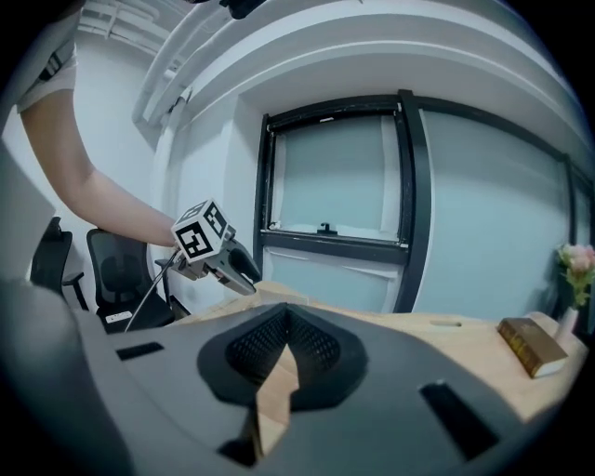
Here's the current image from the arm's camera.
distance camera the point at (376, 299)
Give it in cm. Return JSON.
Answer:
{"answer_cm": 67}
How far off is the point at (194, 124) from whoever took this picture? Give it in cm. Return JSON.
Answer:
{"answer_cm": 84}
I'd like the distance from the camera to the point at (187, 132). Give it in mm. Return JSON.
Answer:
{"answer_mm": 904}
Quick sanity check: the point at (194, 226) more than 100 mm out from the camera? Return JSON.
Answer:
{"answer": true}
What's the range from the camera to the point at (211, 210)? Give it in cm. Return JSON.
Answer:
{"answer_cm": 22}
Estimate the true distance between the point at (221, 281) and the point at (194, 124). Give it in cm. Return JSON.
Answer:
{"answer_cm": 140}
